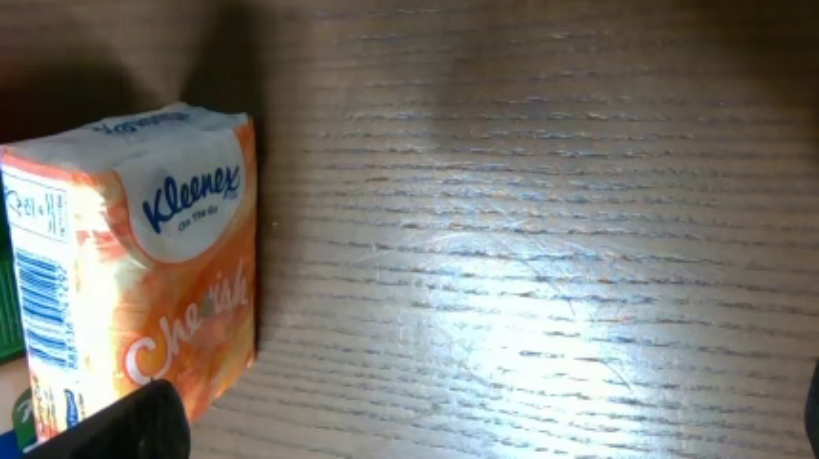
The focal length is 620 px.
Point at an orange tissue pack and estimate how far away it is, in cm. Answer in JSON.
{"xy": [128, 189], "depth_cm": 11.7}
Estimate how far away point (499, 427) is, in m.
0.165
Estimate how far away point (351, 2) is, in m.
0.141
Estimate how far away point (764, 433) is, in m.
0.147
